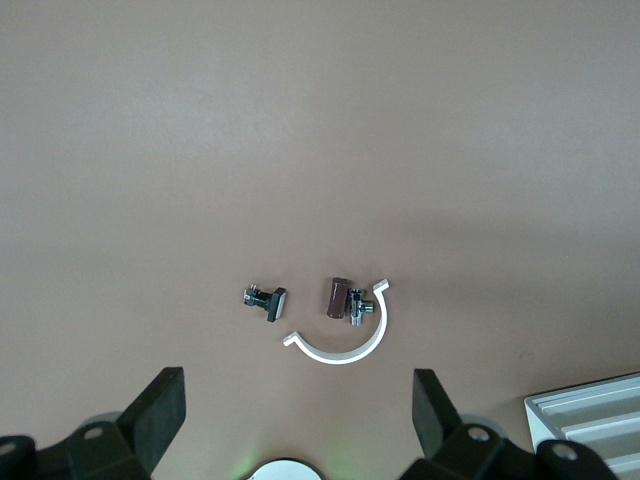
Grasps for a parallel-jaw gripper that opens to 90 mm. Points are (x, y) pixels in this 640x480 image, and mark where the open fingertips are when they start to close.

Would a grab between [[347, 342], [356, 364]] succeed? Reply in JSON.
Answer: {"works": true}

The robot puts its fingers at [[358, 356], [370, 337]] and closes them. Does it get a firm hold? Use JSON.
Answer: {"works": false, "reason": "finger_hits_object"}

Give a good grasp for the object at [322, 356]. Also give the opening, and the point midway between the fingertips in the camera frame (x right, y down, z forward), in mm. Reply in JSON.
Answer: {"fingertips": [[358, 337], [370, 357]], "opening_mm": 42, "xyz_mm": [69, 173, 651]}

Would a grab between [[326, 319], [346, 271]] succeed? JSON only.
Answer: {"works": true}

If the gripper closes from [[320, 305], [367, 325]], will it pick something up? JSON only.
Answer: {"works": true}

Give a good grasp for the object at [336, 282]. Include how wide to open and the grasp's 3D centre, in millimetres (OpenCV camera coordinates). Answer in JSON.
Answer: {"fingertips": [[329, 321], [356, 276]], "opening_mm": 88, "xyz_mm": [32, 89, 634]}

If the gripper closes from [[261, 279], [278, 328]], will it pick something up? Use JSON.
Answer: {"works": true}

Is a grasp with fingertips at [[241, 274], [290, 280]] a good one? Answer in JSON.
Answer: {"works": false, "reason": "misses"}

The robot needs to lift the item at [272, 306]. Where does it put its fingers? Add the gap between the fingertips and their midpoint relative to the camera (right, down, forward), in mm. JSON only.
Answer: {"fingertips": [[257, 279], [284, 325]], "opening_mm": 89, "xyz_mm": [-85, 96, 638]}

